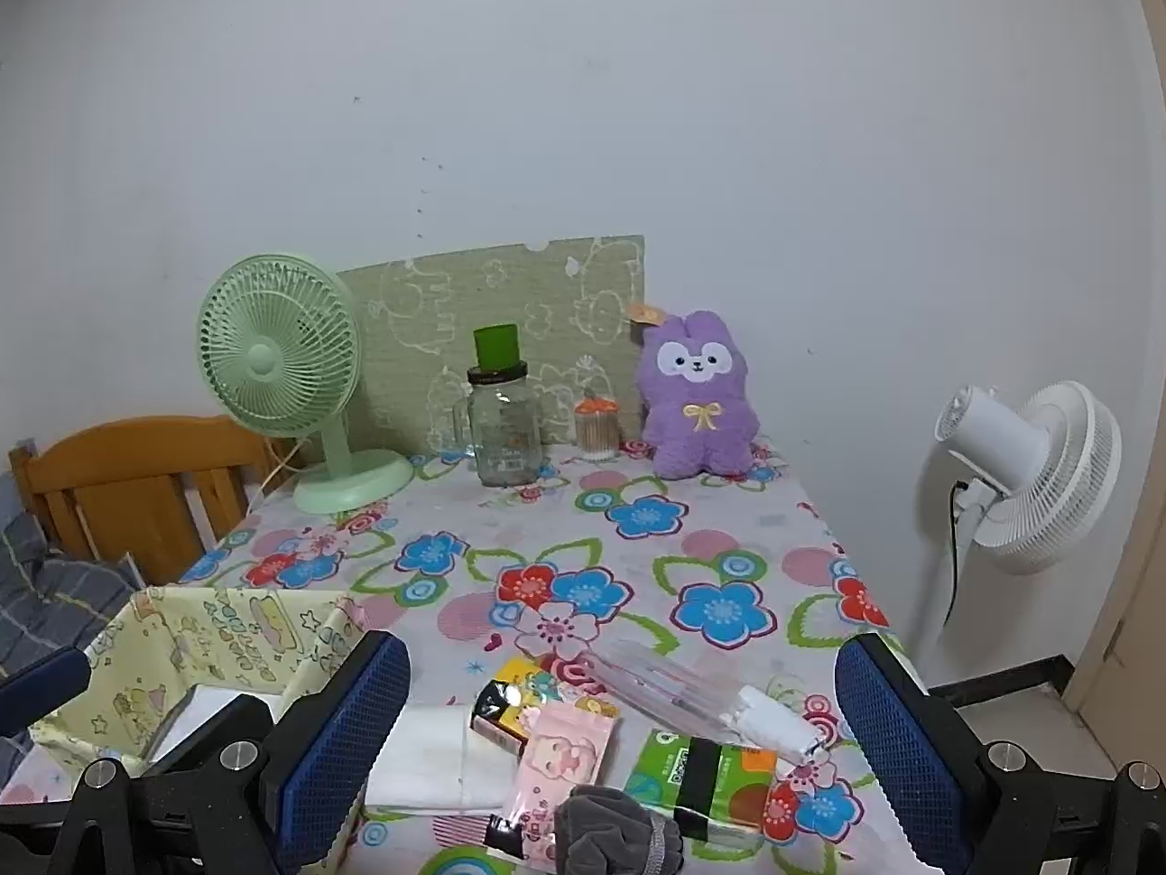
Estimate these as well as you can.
If the green fan were pushed toward the left edge of the photo, would it get horizontally farther from the purple plush rabbit?
=> yes
Suppose the green fan moved straight down the image without any sideways drift. Would it end up in the left half of the frame?
=> yes
